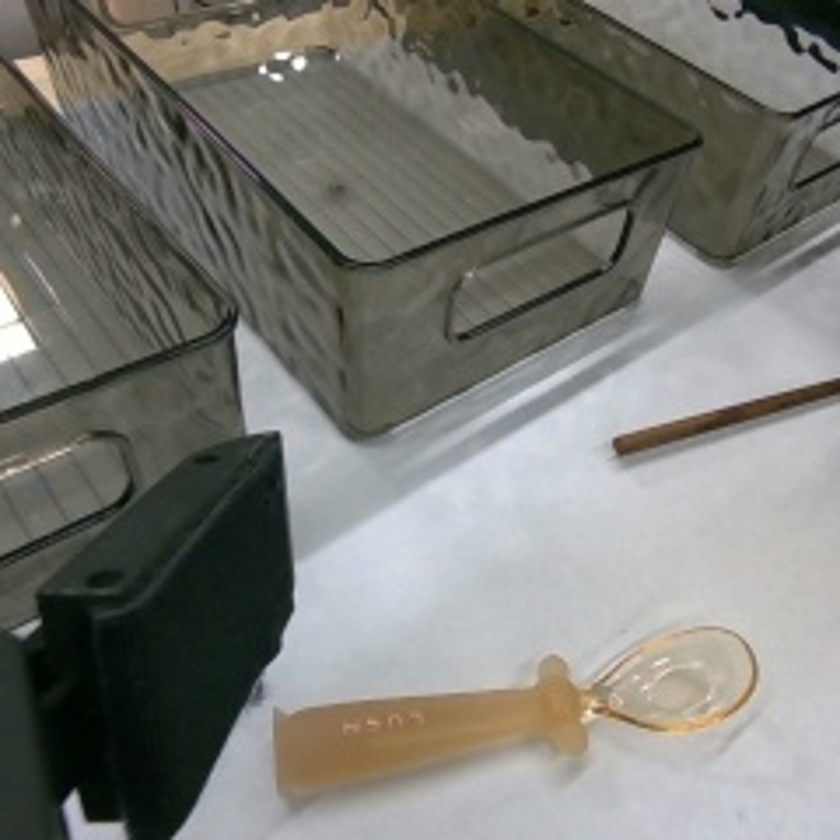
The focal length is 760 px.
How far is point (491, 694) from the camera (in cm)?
20.2
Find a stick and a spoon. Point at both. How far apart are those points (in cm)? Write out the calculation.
Stick: at (712, 421), depth: about 28.2 cm
Spoon: at (680, 680), depth: about 21.9 cm
Offset in the image plane: about 7.9 cm
Depth offset = 28.2 - 21.9 = 6.3 cm
Distance = sqrt(offset in the image plane^2 + depth offset^2) = sqrt(7.9^2 + 6.3^2) = 10.1 cm
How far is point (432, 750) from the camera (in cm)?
19.0
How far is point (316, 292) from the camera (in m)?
0.22
